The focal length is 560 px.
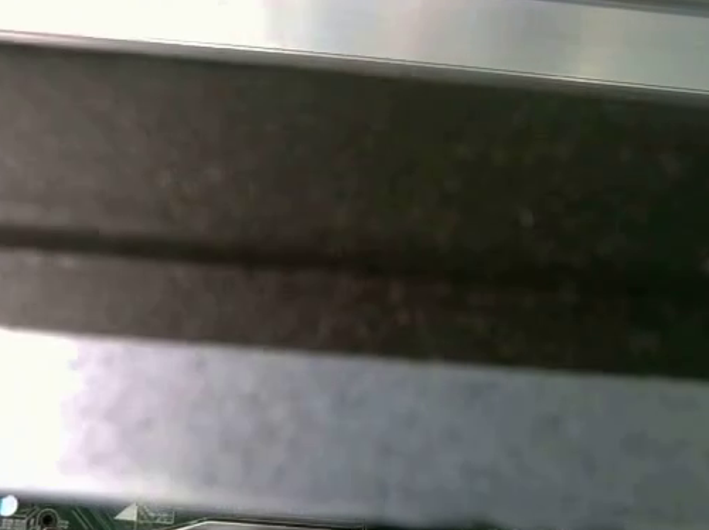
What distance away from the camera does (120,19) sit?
209mm

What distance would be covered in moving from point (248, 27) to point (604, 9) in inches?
5.27

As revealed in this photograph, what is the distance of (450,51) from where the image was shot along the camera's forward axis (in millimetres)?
210

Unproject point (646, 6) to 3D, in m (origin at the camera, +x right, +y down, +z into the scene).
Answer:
(0.110, -0.098, 0.213)

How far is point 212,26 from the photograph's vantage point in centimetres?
20.9

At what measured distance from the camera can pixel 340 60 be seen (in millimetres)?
209

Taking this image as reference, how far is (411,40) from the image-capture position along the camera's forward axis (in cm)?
21.0

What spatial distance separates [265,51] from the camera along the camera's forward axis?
209 mm

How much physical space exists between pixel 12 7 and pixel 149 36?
5.2cm

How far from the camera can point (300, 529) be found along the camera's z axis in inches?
6.33

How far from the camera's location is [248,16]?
0.686 ft

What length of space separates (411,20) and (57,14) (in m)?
0.131

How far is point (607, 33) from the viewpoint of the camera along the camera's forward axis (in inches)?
8.35

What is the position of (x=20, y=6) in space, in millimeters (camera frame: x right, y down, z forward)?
(-124, -96, 209)

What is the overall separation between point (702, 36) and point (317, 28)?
145 mm

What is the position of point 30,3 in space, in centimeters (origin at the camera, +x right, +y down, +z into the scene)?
(-12.0, -9.7, 20.9)
